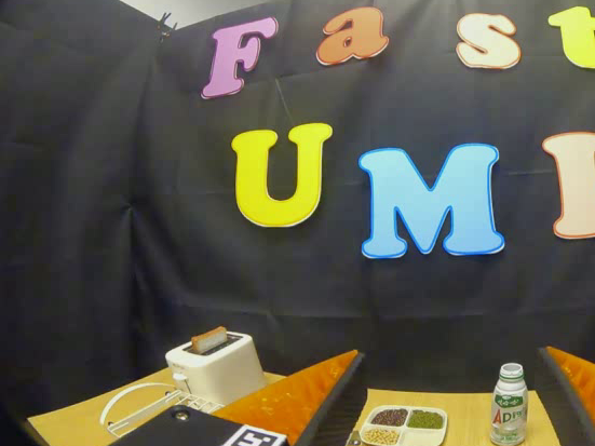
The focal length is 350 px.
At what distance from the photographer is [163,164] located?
3.677 feet

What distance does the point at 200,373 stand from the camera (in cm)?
62.4

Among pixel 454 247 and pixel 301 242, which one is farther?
pixel 301 242

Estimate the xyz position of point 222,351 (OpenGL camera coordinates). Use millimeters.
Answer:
(-182, -295, -698)

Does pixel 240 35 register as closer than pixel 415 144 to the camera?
No

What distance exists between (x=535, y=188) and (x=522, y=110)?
232 mm

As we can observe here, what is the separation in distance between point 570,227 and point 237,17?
4.303ft

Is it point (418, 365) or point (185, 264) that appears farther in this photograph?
point (185, 264)

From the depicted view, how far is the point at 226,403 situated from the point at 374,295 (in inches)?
18.63

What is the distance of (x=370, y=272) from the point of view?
848 mm

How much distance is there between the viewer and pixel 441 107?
778 millimetres

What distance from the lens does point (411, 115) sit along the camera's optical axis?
80.9 centimetres

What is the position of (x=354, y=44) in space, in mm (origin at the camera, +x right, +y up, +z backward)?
(111, 570, -882)

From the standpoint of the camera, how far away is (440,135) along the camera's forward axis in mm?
778

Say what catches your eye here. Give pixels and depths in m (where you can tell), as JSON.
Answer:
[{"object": "upright small white bottle", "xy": [509, 405], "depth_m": 0.401}, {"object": "white divided dish", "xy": [403, 429], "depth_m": 0.540}, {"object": "white wire dish rack", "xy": [137, 406]}, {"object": "white toaster", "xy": [215, 365], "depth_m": 0.657}]

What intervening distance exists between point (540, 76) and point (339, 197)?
0.63 meters

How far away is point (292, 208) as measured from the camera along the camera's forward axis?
3.067ft

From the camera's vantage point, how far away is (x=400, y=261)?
0.82 meters
